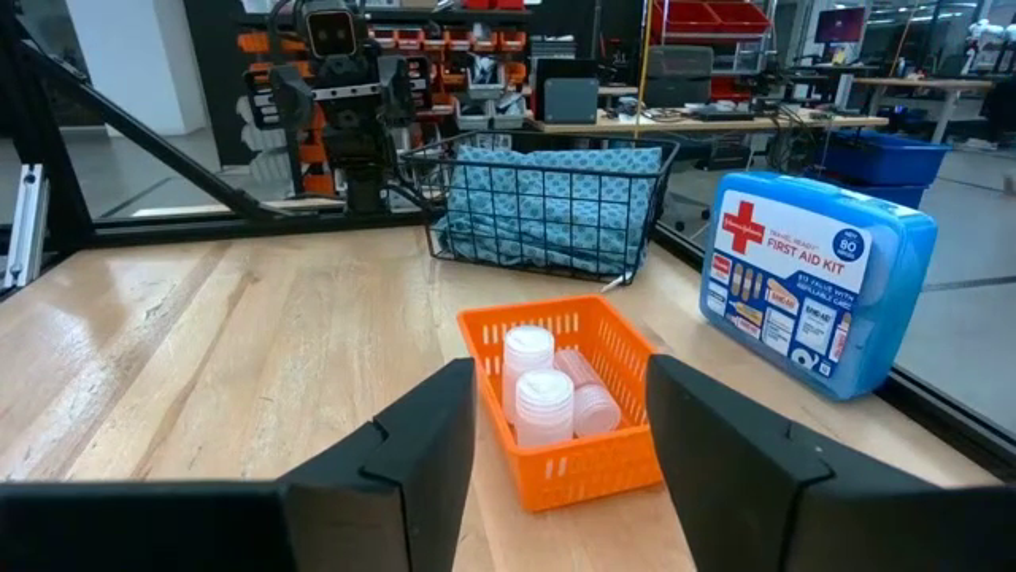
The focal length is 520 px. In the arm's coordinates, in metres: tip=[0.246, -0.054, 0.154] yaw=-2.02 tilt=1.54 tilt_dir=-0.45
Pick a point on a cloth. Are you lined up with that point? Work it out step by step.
Cloth: at (546, 202)
Where the gripper would land if it went straight down: below the picture
Gap right in the picture ≈ 0.030 m
Gap up in the picture ≈ 0.436 m
Picture right, in the arm's axes = (cos(yaw), sin(yaw)) = (cos(-2.02), sin(-2.02)) = (-0.434, -0.901)
Picture up, in the arm's axes = (-sin(yaw), cos(yaw)) = (0.901, -0.434)
Move = gap right · picture right + gap up · picture up = 0.030 · (-0.434, -0.901) + 0.436 · (0.901, -0.434) = (0.380, -0.216) m
Target = tip + move = (0.246, -0.054) + (0.380, -0.216) = (0.626, -0.270) m
Distance to move = √(0.380² + (-0.216)²) = 0.437 m
Lined up (within 0.02 m)? 0.437 ≥ 0.02, so no
